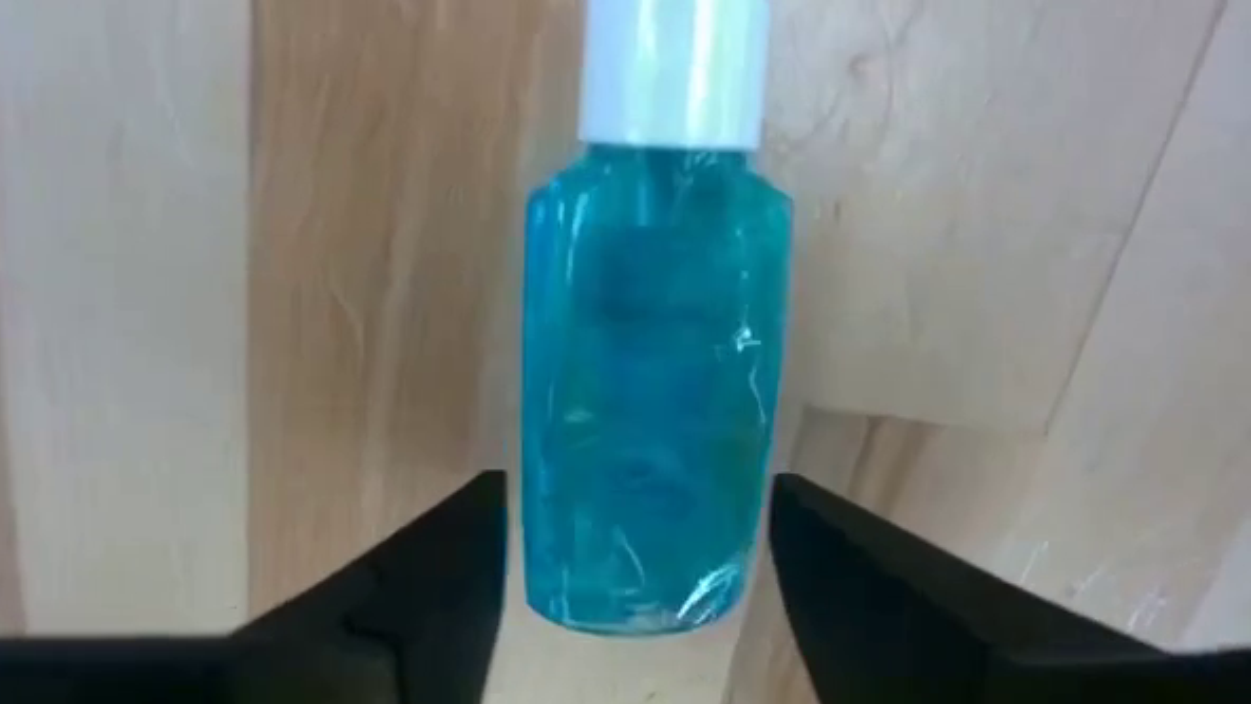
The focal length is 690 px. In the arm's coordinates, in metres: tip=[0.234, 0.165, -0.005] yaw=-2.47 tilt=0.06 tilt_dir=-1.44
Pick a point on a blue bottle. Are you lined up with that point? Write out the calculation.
Blue bottle: pixel (651, 402)
Spot straight below the gripper: (640, 499)
Error right in the picture ≈ 0.000 m
Error up in the picture ≈ 0.021 m
Picture right, in the arm's axes = (cos(yaw), sin(yaw)) = (cos(-2.47), sin(-2.47)) = (-0.783, -0.622)
Picture up, in the arm's axes = (-sin(yaw), cos(yaw)) = (0.622, -0.783)
Move = error right * picture right + error up * picture up = 0.000 * (-0.783, -0.622) + 0.021 * (0.622, -0.783) = (0.013, -0.016) m
New position = tip + move = (0.234, 0.165) + (0.013, -0.016) = (0.247, 0.149) m
Length of the move = sqrt(0.013^2 + (-0.016)^2) = 0.021 m
Lined up (within 0.02 m)? 0.021 >= 0.02, so no
